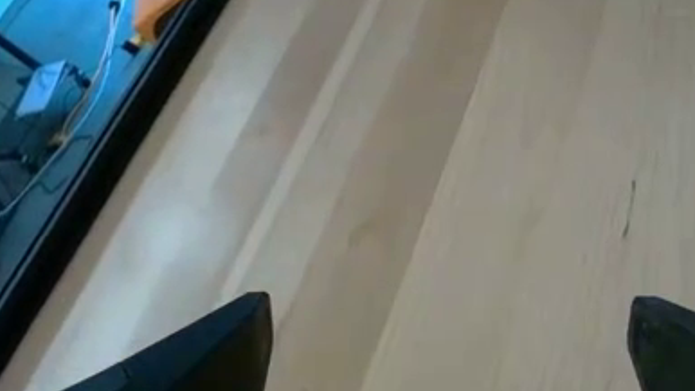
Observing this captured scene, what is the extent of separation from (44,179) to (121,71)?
22.88 inches

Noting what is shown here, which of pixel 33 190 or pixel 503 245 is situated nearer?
pixel 503 245

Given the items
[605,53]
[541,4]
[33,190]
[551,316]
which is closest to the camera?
[551,316]

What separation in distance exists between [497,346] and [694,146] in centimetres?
8.9

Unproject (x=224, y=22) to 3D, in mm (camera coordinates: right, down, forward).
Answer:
(-87, -123, 429)

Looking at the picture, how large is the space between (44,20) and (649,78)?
4202 millimetres

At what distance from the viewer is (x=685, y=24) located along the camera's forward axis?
0.675ft

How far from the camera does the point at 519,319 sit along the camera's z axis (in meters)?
0.18

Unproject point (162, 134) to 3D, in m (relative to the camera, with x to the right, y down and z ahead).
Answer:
(-0.118, -0.039, 0.386)

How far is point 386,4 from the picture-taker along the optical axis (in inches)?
12.69

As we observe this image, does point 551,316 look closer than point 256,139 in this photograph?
Yes

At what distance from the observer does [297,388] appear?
0.703 ft

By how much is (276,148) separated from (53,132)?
2.80 meters

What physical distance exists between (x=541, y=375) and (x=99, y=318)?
238 millimetres

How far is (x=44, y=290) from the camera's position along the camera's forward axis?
0.36 m

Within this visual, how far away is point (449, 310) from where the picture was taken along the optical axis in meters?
0.20

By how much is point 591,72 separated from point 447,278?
0.10m

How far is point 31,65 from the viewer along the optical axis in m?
2.98

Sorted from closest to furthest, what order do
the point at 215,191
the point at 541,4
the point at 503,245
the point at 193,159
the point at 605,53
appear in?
the point at 503,245
the point at 605,53
the point at 541,4
the point at 215,191
the point at 193,159

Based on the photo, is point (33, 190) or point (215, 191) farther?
point (33, 190)

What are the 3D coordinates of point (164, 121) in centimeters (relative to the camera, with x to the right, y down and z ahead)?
(-12.0, -4.8, 39.4)

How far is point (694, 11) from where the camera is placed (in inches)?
8.11

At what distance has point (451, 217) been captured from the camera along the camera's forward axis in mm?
217
